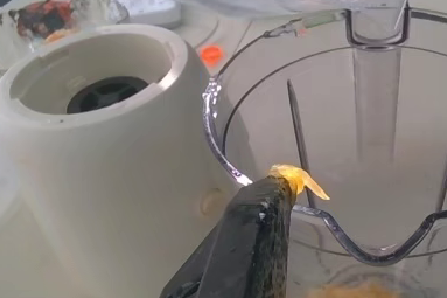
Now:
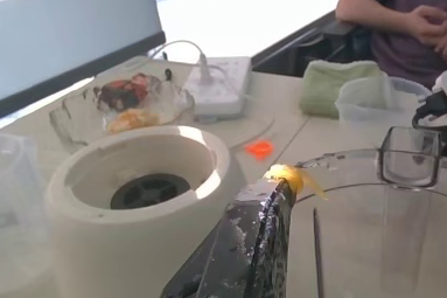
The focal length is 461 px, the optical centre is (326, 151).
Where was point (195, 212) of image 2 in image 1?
[162, 103]
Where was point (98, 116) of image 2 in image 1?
[23, 43]
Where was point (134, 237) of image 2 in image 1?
[103, 139]
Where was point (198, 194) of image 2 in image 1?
[162, 85]
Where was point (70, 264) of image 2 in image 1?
[40, 178]
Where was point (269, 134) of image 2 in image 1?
[215, 38]
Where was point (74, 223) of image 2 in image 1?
[33, 134]
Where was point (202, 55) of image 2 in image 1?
out of view
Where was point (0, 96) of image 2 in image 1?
out of view
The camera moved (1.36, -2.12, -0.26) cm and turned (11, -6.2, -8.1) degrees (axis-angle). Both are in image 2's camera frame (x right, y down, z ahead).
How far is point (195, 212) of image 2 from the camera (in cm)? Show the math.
Same point in image 1: (162, 103)
Lens distortion: small
With the camera's turn undone = (162, 103) rotated by (-11, 6.2, 8.1) degrees = (219, 173)
Shift in y = 173 - 212 = -39 px
Pixels from centre = 173 - 151 = 22 px
Depth = (focal length · move down - pixels from centre · move ahead) / shift = (461 · (-2.12) - 22 · (-0.26)) / (-39) = (-977.32 - (-5.72)) / (-39) = -971.6 / (-39) = 24.9 cm
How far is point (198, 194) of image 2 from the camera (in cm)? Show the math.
Same point in image 1: (162, 85)
Lens distortion: small
With the camera's turn undone = (162, 85) rotated by (-11, 6.2, 8.1) degrees = (222, 156)
Shift in y = 156 - 194 = -38 px
Pixels from centre = 156 - 151 = 5 px
Depth = (focal length · move down - pixels from centre · move ahead) / shift = (461 · (-2.12) - 5 · (-0.26)) / (-38) = (-977.32 - (-1.3)) / (-38) = -976.02 / (-38) = 25.7 cm
